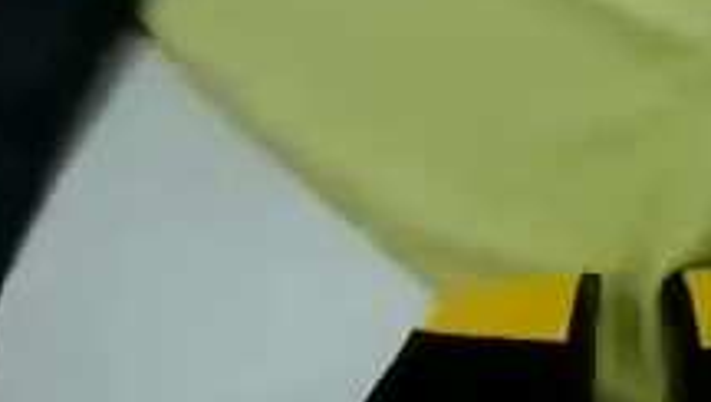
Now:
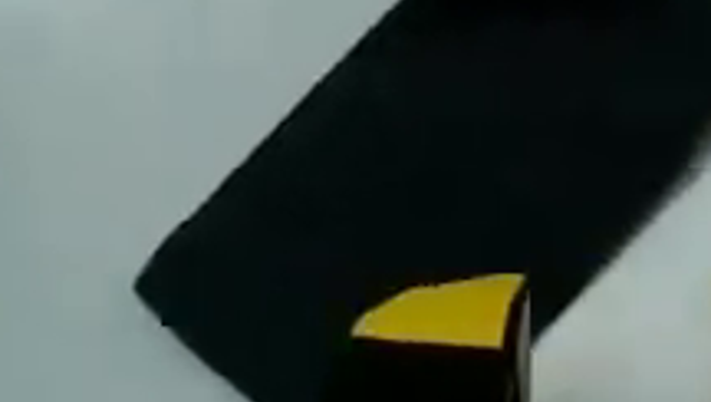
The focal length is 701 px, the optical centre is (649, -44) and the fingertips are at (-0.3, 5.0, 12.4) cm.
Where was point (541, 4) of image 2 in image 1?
out of view
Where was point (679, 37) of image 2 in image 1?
out of view
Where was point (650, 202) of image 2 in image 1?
[49, 162]
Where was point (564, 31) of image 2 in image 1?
out of view
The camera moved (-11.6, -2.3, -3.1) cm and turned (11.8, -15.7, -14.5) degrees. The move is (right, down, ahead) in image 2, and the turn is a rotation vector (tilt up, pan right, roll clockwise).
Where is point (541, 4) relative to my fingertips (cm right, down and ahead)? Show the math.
Match in image 1: out of view, so can't triangulate
Estimated depth ≈ 20.8 cm
Right of the camera = (x - centre x) · depth / focal length = (541 - 649) · 20.8 / 701 = -3.2 cm
Down from the camera = (y - centre y) · depth / focal length = (4 - (-44)) · 20.8 / 701 = 1.4 cm
From the fingertips = (right, down, depth) - fingertips = (-3.2, 1.4, 20.8) - (-0.3, 5.0, 12.4) = (-2.9, -3.6, 8.4) cm
Between the fingers? no
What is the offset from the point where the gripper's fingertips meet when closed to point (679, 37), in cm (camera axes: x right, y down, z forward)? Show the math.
Match in image 1: out of view, so can't triangulate
Estimated depth ≈ 20.3 cm
Right of the camera = (x - centre x) · depth / focal length = (679 - 649) · 20.3 / 701 = 0.9 cm
Down from the camera = (y - centre y) · depth / focal length = (37 - (-44)) · 20.3 / 701 = 2.3 cm
From the fingertips = (right, down, depth) - fingertips = (0.9, 2.3, 20.3) - (-0.3, 5.0, 12.4) = (1.2, -2.7, 7.9) cm
Between the fingers? no
